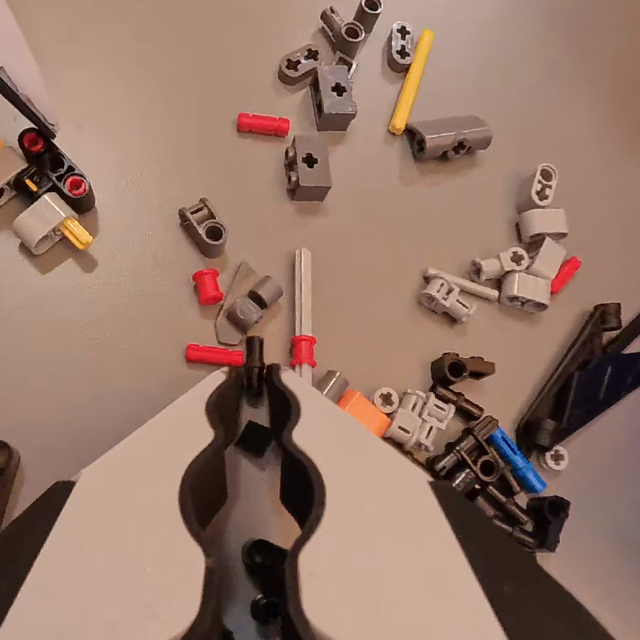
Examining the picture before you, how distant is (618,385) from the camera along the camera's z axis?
7.31 inches

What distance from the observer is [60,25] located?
0.176 metres

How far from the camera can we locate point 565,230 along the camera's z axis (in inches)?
7.73

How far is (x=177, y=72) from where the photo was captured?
0.182 metres

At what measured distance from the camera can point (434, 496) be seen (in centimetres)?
9.1

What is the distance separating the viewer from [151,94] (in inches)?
6.97

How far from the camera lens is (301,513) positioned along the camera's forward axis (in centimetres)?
10.2

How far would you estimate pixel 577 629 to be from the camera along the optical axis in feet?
0.226

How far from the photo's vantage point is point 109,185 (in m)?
0.163
